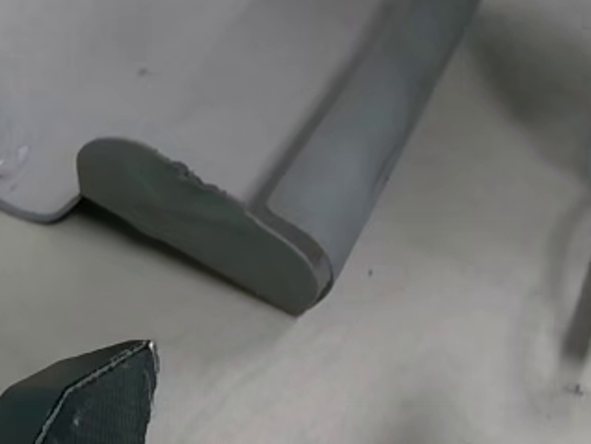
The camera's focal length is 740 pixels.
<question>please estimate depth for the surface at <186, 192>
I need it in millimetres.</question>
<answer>157 millimetres</answer>
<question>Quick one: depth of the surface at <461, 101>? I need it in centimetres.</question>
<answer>22.1 centimetres</answer>
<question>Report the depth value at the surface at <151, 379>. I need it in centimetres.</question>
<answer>10.4 centimetres</answer>
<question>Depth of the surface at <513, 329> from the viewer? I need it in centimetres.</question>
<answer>16.8 centimetres</answer>
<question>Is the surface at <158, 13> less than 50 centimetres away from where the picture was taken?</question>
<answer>yes</answer>
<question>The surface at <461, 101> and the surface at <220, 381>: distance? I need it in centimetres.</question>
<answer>11.6 centimetres</answer>
